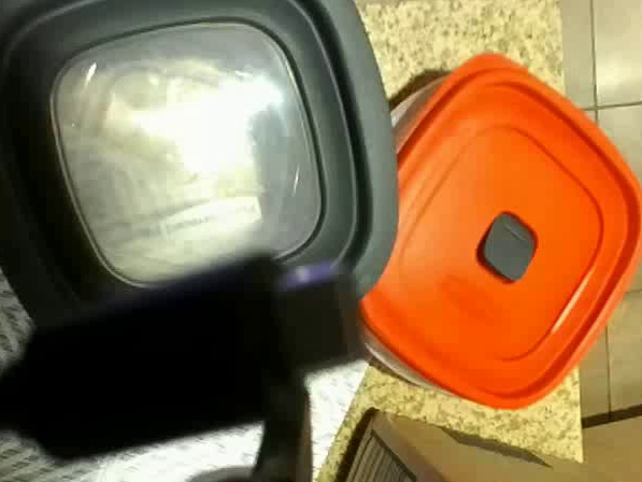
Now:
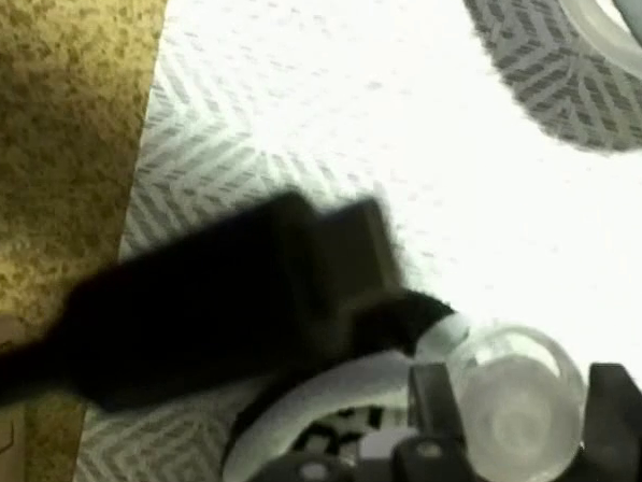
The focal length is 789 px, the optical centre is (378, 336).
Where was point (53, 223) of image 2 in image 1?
out of view
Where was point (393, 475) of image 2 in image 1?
on the gripper
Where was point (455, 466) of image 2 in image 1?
on the gripper
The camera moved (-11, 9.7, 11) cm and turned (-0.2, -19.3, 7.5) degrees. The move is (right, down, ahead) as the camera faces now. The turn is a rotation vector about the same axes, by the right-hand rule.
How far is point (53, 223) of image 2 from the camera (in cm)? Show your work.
Same point in image 1: out of view, so can't triangulate
Estimated depth ≈ 36.4 cm
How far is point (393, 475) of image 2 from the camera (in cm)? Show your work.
Same point in image 1: it moves with the camera, so can't triangulate
Estimated depth ≈ 12.5 cm
